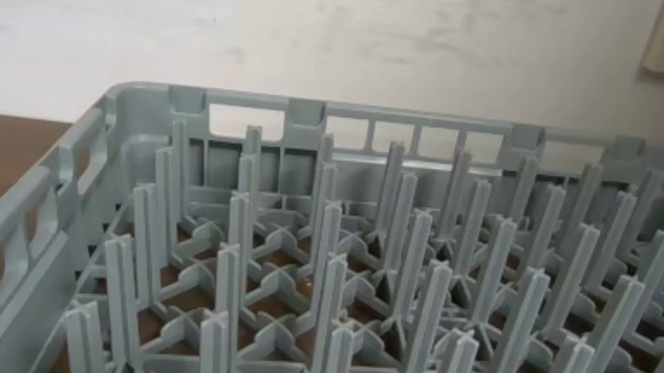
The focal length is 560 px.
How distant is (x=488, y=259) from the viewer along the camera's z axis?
364mm

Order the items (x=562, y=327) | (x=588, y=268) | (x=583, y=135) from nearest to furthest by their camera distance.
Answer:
(x=562, y=327) < (x=588, y=268) < (x=583, y=135)

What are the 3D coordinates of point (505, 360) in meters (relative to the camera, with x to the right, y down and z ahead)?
(0.101, 0.101, 0.318)

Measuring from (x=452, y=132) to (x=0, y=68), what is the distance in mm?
480

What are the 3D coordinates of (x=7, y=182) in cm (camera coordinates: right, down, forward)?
(-28.1, -0.3, 49.2)

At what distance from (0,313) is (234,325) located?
0.116 meters

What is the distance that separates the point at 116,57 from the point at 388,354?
1.418 ft

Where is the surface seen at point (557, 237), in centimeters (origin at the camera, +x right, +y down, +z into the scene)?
(19.4, 4.4, 47.4)

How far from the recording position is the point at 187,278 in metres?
0.367

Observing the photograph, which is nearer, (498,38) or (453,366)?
(453,366)

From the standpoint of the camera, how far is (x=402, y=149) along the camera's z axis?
1.456 ft

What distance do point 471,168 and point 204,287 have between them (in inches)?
9.87

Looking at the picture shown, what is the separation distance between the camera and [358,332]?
33.6cm

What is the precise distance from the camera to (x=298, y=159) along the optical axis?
48.6 centimetres

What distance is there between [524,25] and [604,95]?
124 millimetres

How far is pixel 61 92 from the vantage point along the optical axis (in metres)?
0.604

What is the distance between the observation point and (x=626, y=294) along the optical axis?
0.315 metres

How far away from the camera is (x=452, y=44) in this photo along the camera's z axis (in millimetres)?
584

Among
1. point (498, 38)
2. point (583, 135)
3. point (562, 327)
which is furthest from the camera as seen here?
point (498, 38)

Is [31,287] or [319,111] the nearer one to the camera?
[31,287]

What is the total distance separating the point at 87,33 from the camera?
1.900ft

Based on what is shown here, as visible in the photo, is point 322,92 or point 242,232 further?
point 322,92

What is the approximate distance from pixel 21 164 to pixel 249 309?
30.0 cm
